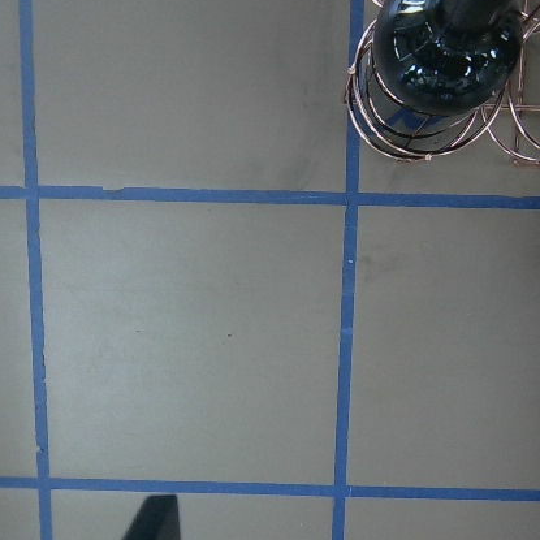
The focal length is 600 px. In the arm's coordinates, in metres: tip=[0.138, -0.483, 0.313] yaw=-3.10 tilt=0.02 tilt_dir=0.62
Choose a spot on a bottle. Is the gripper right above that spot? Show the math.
Bottle: at (448, 29)
Where the gripper would land: (336, 316)
Error right in the picture ≈ 0.044 m
Error up in the picture ≈ 0.155 m
Picture right, in the arm's axes = (cos(yaw), sin(yaw)) = (cos(-3.10), sin(-3.10)) = (-0.999, -0.042)
Picture up, in the arm's axes = (-sin(yaw), cos(yaw)) = (0.042, -0.999)
Move = error right × picture right + error up × picture up = 0.044 × (-0.999, -0.042) + 0.155 × (0.042, -0.999) = (-0.037, -0.157) m
New position = tip + move = (0.138, -0.483) + (-0.037, -0.157) = (0.101, -0.640) m
Length of the move = √((-0.037)² + (-0.157)²) = 0.161 m
Lined up (within 0.02 m)? 0.161 ≥ 0.02, so no
